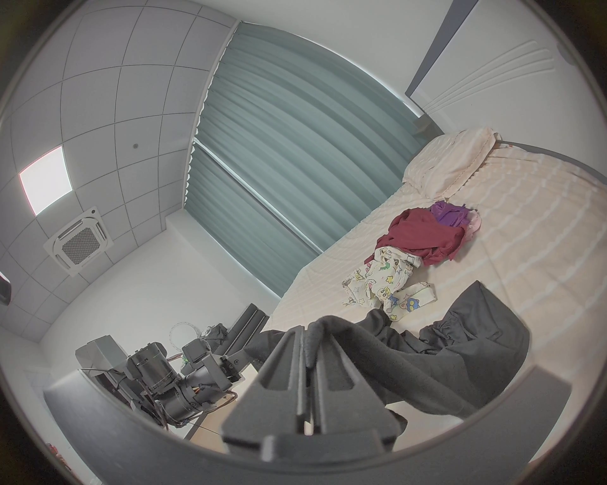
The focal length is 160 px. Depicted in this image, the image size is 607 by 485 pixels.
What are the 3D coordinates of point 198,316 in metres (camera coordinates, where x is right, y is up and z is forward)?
(-1.842, -1.278, 2.424)

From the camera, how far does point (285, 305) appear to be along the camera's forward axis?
1.44 m

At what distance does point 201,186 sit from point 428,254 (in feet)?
10.10

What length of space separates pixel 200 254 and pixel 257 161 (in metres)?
2.04

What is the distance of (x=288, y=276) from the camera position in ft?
8.95

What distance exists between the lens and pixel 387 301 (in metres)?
0.38

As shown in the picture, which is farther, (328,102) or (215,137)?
(215,137)

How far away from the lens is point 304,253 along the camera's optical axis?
2.31m

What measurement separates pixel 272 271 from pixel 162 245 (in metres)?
2.34

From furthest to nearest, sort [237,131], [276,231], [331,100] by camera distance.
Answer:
[276,231]
[237,131]
[331,100]

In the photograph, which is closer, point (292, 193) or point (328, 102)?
point (328, 102)

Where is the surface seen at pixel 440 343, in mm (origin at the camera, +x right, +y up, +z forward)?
(274, -200, 234)

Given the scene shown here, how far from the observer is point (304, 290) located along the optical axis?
1304mm

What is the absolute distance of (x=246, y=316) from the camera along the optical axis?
2653 mm

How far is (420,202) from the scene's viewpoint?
672 millimetres

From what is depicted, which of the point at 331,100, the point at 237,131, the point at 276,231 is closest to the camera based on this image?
the point at 331,100

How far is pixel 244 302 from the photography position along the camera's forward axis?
2880 mm

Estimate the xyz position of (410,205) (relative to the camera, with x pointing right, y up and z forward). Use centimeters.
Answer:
(56.2, 19.7, 75.5)

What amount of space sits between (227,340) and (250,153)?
8.930ft

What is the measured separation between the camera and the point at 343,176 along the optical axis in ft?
5.13

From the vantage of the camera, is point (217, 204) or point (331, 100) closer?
point (331, 100)

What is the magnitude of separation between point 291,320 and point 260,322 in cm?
200.4

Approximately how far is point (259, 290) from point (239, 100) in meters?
3.03
